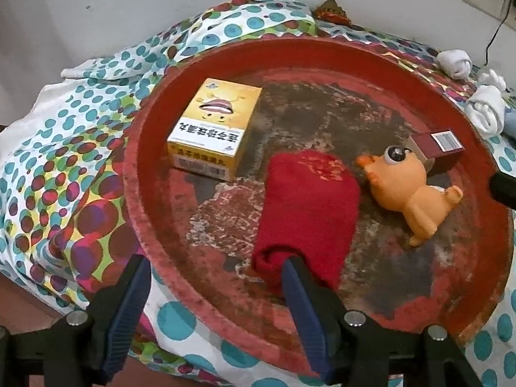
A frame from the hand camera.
(1) The dotted cloth at x=53, y=186: which way does the dark red box at x=439, y=150 have to move to get there, right or left?
Solution: Left
(2) The dotted cloth at x=53, y=186 is staying where it is; to get the dark red box at x=439, y=150 there, must it go farther from the camera or closer to it?
Solution: Farther
(3) Using the orange toy animal as the anchor, which vertical direction in the image is the yellow box at x=216, y=128? Answer up or down.
Solution: Up
(4) Going by the image alone, is the yellow box at x=216, y=128 on the right or the left of the orange toy animal?
Solution: Left
(5) In the wrist camera image, does the red rolled sock need to be moved right or left to be at the dark red box at x=439, y=150?
Solution: Right
(6) When the yellow box at x=216, y=128 is moved over to the dotted cloth at x=53, y=186, does it end up farther from the camera or closer to it?
Solution: Farther
